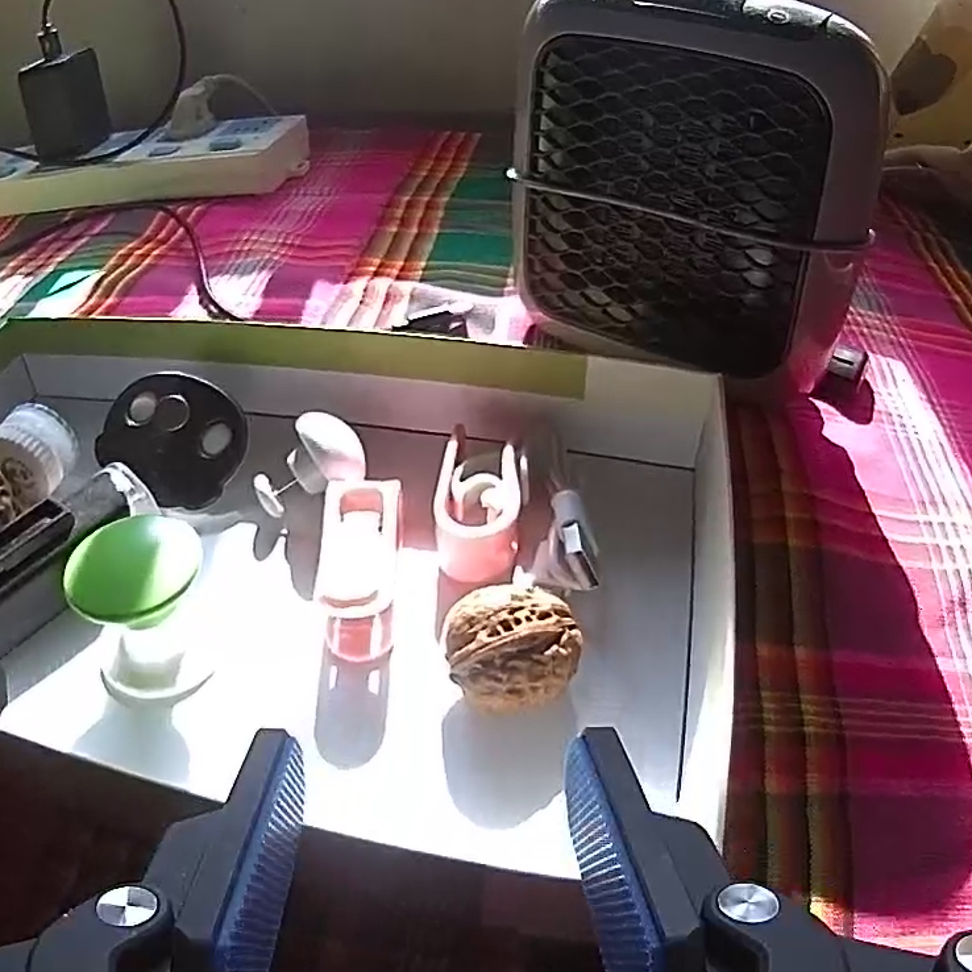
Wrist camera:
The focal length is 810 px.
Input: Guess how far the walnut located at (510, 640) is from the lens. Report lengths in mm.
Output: 167 mm
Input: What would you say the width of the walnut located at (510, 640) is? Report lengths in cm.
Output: 3.0 cm
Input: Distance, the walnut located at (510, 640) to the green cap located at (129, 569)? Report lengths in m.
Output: 0.085 m
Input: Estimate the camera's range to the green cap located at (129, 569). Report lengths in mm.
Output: 173 mm
